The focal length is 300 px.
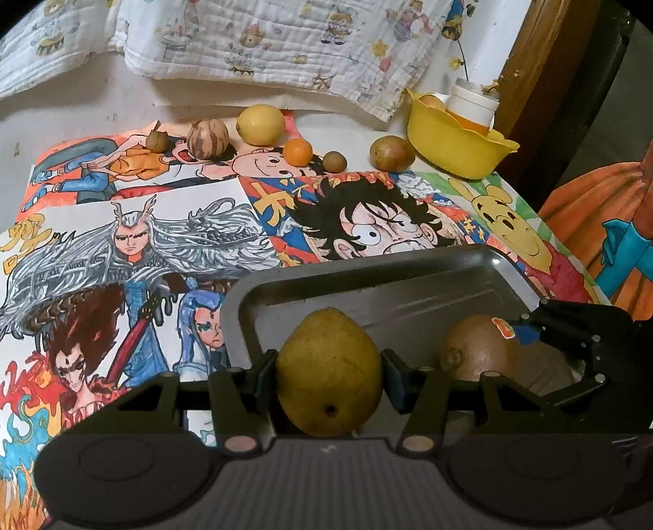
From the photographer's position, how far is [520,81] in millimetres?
405

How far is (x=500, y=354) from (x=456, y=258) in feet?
0.46

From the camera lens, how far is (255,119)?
1.046 feet

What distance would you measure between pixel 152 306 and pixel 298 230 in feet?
0.46

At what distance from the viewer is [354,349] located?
0.13 metres

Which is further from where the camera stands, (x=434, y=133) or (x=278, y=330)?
(x=434, y=133)

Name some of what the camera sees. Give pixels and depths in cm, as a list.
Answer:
- steel tray (408, 265): 25.2 cm
- yellow-green pear (330, 367): 12.0 cm
- yellow bowl (453, 143): 40.3 cm
- lemon (260, 124): 32.2 cm
- kiwi (477, 347): 16.3 cm
- small brown fruit (156, 141): 27.5 cm

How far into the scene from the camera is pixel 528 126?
1.600 ft

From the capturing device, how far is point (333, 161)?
0.34 meters

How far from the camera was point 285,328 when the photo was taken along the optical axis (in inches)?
7.47

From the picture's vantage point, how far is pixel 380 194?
34.2 cm

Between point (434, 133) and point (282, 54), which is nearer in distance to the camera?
point (282, 54)

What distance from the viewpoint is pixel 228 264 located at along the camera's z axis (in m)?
0.21

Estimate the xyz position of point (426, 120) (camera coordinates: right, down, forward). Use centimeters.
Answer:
(15.2, -25.5, 41.0)

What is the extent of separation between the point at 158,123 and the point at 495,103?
0.50m

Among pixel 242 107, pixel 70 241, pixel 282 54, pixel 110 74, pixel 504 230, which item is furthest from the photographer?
pixel 504 230

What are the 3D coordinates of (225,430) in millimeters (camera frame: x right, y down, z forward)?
(-25, 36, 63)

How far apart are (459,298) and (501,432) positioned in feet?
0.71
